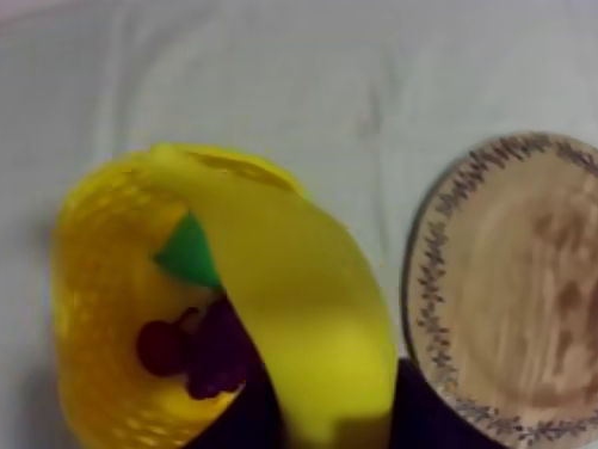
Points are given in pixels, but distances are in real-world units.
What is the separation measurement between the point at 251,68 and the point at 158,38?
0.374ft

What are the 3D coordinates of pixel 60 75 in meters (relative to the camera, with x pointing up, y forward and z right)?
(0.168, 0.454, -0.272)

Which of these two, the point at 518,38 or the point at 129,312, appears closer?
the point at 129,312

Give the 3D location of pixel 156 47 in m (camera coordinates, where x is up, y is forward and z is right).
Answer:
(0.190, 0.456, -0.154)

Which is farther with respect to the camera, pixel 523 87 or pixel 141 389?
pixel 523 87

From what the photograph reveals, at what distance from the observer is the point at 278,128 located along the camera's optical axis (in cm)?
44.0

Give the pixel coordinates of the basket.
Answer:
(93, 346)

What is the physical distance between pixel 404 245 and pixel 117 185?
25.7 cm

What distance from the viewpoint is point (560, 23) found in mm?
453

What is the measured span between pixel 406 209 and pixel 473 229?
6.8cm

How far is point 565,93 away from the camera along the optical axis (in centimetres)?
43.6

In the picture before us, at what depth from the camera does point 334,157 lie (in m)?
0.43

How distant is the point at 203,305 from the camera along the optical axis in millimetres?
385

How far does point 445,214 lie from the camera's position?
423mm

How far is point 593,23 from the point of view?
0.45 metres

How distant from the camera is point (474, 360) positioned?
0.40 meters

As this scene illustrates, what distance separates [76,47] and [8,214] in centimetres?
20.2

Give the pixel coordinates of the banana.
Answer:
(279, 299)
